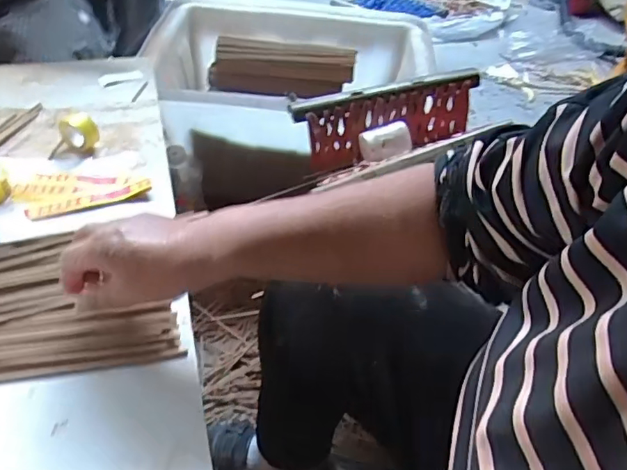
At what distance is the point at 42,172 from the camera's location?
54.9cm

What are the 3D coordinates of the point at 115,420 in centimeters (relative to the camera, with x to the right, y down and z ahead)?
(-14.2, 13.2, 37.3)

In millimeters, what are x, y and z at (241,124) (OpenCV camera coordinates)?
(-132, -201, 946)

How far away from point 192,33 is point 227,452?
0.88m

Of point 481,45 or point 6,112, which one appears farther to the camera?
point 481,45

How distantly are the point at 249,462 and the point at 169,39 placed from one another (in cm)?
85.2

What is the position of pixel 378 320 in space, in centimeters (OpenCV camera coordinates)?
(5.5, 7.3, 47.5)

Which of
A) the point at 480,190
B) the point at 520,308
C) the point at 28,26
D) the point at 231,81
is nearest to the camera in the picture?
the point at 520,308

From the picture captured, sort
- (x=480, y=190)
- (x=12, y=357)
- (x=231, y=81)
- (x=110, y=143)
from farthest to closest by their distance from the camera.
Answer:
(x=231, y=81) > (x=110, y=143) > (x=12, y=357) > (x=480, y=190)

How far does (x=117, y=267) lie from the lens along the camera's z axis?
35.4 cm

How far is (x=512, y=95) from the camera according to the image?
62.23 inches

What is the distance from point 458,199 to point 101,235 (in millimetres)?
240

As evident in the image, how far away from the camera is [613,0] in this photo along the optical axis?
6.606ft

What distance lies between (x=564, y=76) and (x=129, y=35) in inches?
50.18

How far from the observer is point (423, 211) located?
364 mm

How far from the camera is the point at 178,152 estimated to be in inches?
38.60

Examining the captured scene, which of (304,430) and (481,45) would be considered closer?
(304,430)

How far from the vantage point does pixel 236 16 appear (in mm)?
1153

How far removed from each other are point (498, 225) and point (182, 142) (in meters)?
0.79

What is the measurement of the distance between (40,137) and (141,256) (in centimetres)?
34.2

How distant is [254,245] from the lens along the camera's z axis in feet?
1.16

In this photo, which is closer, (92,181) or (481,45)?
(92,181)

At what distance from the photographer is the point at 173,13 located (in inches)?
44.57
